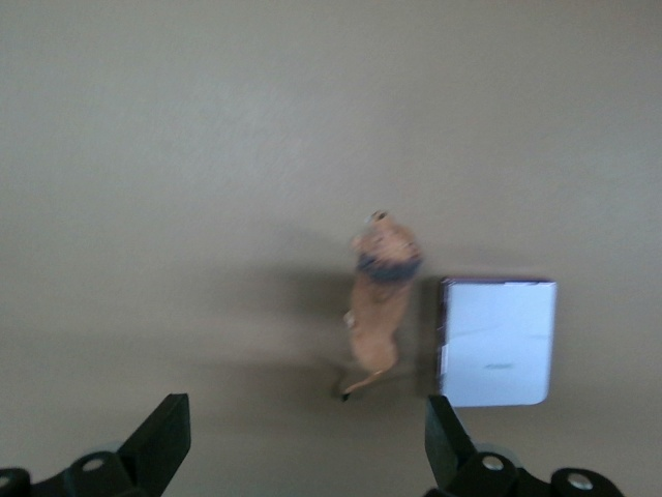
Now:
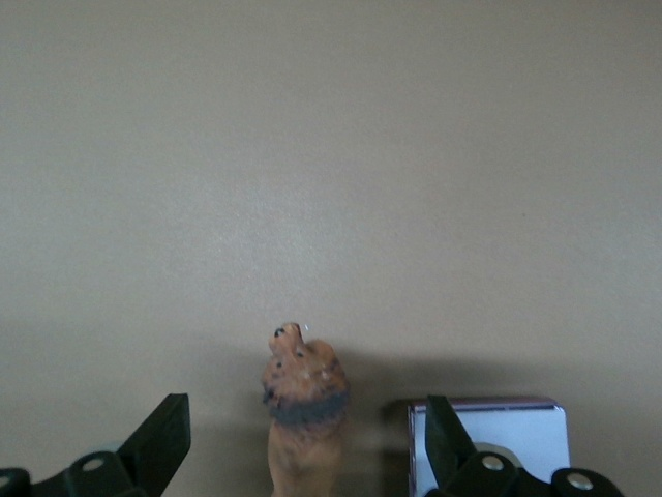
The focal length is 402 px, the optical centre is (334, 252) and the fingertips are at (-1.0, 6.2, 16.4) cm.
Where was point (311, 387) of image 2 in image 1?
[407, 254]
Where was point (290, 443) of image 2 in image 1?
[379, 295]
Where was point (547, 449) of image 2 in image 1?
[535, 312]
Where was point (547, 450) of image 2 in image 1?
[534, 313]
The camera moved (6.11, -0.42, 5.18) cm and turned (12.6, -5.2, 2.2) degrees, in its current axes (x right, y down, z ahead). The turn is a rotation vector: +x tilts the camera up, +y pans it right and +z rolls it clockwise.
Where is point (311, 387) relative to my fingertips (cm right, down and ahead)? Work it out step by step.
Same point in image 1: (407, 254)
Lens distortion: small
With the camera's turn undone = (407, 254) rotated by (-12.6, 5.2, -2.2) degrees = (450, 341)
Disparity in x = 450 − 311 = 139 px
Pixels from centre = 450 − 334 = 116 px
Depth = (focal length × move right − pixels from centre × move ahead) ÷ disparity = (402 × 6.11 − 116 × 5.18) ÷ 139 = (2456.22 − 600.88) ÷ 139 = 1855.34 ÷ 139 = 13.3 cm
Right of the camera = (x − centre x) × depth ÷ focal length = (311 − 334) × 13.3 ÷ 402 = -0.8 cm
Down from the camera = (y − centre y) × depth ÷ focal length = (387 − 252) × 13.3 ÷ 402 = 4.5 cm
From the fingertips = (right, down, depth) − fingertips = (-0.8, 4.5, 13.3) − (-1.0, 6.2, 16.4) = (0.2, -1.7, -3.1) cm
Between the fingers? no
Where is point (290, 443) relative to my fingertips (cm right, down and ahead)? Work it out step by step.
Same point in image 1: (379, 295)
Lens distortion: small
With the camera's turn undone = (379, 295) rotated by (-12.6, 5.2, -2.2) degrees = (423, 387)
Disparity in x = 423 − 290 = 133 px
Pixels from centre = 423 − 334 = 89 px
Depth = (focal length × move right − pixels from centre × move ahead) ÷ disparity = (402 × 6.11 − 89 × 5.18) ÷ 133 = (2456.22 − 461.02) ÷ 133 = 1995.2 ÷ 133 = 15.0 cm
Right of the camera = (x − centre x) × depth ÷ focal length = (290 − 334) × 15.0 ÷ 402 = -1.6 cm
Down from the camera = (y − centre y) × depth ÷ focal length = (443 − 252) × 15.0 ÷ 402 = 7.1 cm
From the fingertips = (right, down, depth) − fingertips = (-1.6, 7.1, 15.0) − (-1.0, 6.2, 16.4) = (-0.6, 0.9, -1.4) cm
Between the fingers? yes
